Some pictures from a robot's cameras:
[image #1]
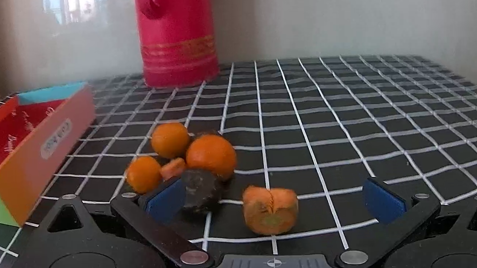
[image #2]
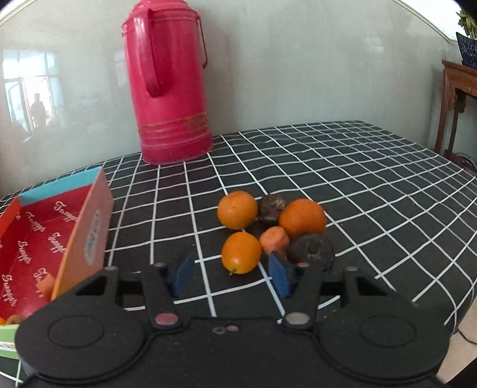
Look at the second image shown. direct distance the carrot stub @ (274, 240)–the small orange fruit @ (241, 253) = 0.029m
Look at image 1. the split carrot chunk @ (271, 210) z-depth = 0.157m
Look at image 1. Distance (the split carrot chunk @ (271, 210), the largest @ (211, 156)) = 0.071m
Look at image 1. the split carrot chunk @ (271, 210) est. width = 0.034m
